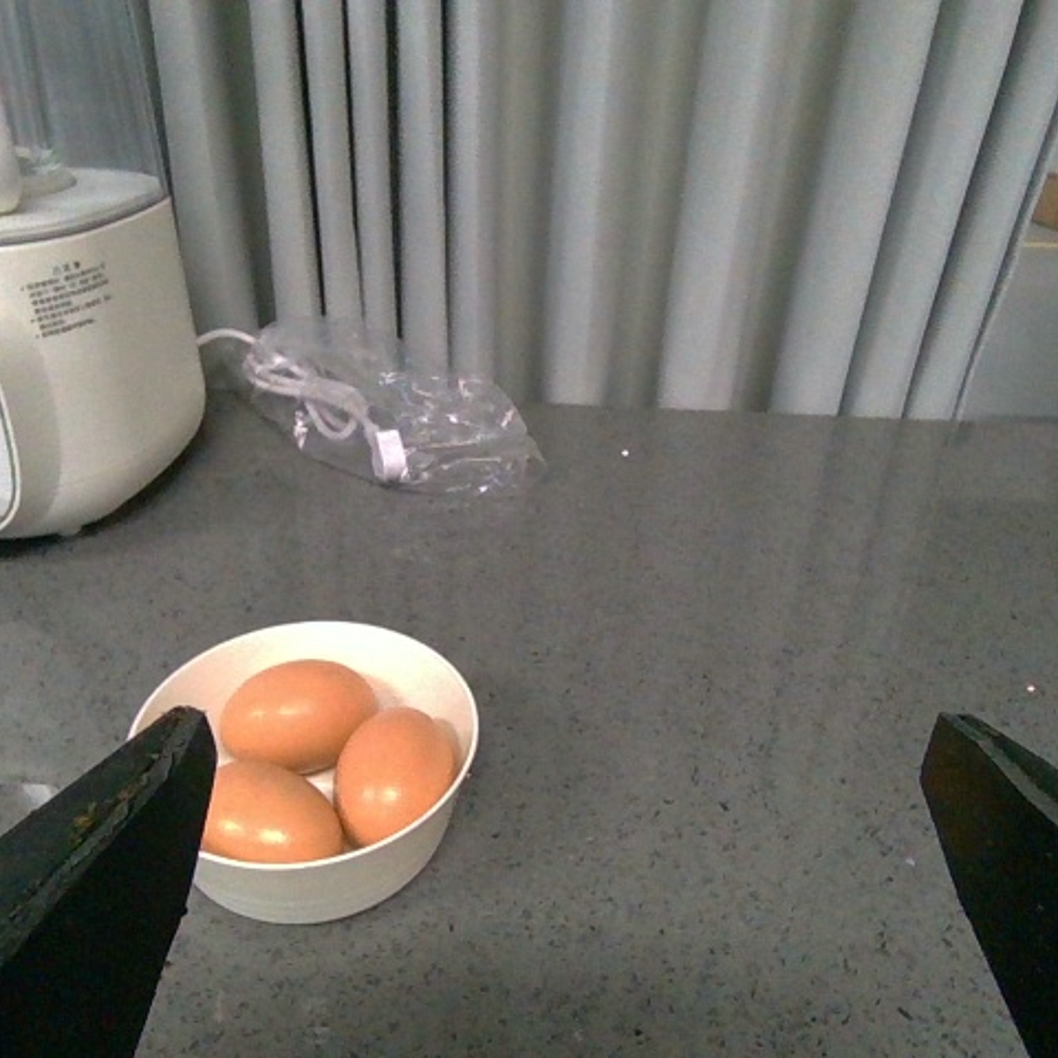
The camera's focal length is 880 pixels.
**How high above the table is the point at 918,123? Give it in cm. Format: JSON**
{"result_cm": 20.8}

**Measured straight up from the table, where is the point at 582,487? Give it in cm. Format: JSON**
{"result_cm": 0.0}

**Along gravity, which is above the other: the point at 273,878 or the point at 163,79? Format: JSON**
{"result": "point at 163,79"}

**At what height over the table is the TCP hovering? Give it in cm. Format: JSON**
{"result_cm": 18.4}

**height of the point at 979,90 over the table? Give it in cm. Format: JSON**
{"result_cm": 22.9}

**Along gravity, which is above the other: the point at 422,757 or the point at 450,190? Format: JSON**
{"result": "point at 450,190"}

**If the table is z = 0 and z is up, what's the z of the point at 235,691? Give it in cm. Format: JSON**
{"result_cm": 3.5}

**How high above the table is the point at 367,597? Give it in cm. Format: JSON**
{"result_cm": 0.0}

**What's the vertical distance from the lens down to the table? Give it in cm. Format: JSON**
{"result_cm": 25.4}

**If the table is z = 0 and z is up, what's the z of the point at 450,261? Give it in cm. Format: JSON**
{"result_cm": 10.6}

